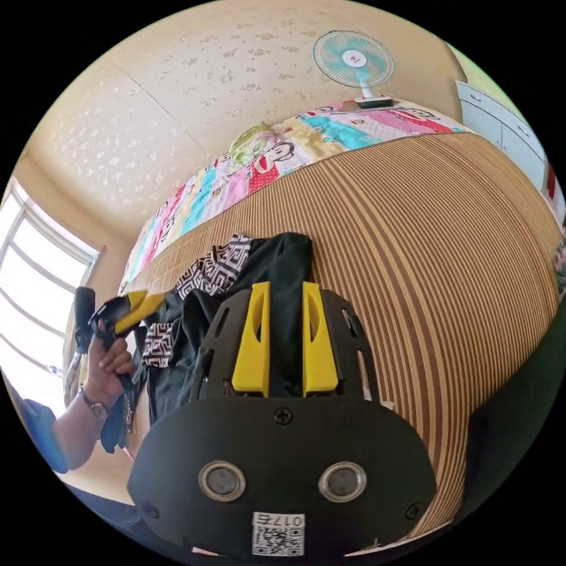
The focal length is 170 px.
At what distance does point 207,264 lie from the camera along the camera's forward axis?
0.409 m

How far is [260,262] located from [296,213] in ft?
0.453

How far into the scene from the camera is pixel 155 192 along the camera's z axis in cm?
106.0

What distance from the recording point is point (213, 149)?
0.887 metres

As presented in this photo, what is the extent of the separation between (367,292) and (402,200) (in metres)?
0.200

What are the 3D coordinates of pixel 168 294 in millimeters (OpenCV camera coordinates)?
(-341, 15, 438)

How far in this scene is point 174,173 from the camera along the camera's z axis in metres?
0.973

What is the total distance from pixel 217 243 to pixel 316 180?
31.6 centimetres

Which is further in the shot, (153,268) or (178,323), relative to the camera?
(153,268)

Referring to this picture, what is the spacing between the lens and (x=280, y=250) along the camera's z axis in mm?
299

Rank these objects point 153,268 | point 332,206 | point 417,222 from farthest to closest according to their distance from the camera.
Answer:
1. point 153,268
2. point 332,206
3. point 417,222

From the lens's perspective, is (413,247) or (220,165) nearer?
(413,247)

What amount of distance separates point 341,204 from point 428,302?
0.240m

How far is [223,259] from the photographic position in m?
0.379

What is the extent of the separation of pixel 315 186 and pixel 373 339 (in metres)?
0.352

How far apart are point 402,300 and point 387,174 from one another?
0.294 meters

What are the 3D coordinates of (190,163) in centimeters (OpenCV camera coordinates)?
(-69.5, -96.1, 93.8)

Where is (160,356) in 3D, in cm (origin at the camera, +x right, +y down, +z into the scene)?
(-31.6, 17.6, 34.7)

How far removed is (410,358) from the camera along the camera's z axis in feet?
0.501

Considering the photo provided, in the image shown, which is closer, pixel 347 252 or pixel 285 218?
pixel 347 252

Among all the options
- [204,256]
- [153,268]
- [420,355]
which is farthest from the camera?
[153,268]

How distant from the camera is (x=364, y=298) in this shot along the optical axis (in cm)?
21.0

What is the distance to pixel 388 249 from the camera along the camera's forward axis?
218 millimetres
